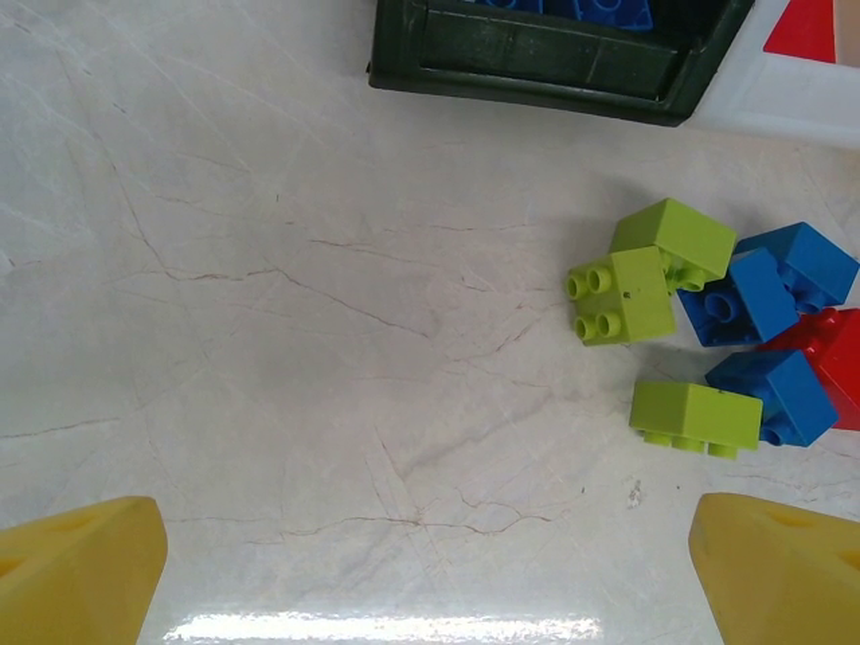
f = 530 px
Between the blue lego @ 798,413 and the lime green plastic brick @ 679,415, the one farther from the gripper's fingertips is the blue lego.
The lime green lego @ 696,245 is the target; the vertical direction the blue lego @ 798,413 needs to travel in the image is up.
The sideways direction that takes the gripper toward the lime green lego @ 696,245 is right.
